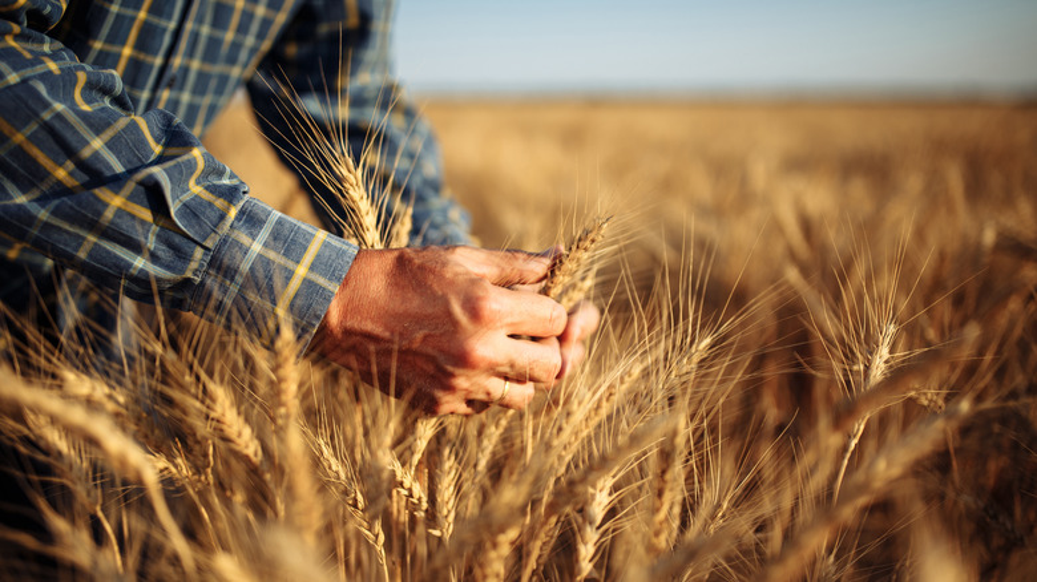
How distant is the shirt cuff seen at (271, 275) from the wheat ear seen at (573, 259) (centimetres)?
The estimated distance from the shirt cuff seen at (271, 275) to the wheat ear seen at (573, 259) is 14.2 cm.
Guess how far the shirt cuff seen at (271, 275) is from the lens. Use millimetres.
The distance from the camera to the shirt cuff seen at (271, 275) is 274 mm.
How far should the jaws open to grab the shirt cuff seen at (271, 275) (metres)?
In reality, the shirt cuff seen at (271, 275) is 0.074 m wide.
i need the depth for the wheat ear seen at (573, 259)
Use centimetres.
Measured from the camera, the wheat ear seen at (573, 259) is 28.6 cm away.
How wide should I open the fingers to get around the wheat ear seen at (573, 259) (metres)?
The physical width of the wheat ear seen at (573, 259) comes out to 0.012 m.
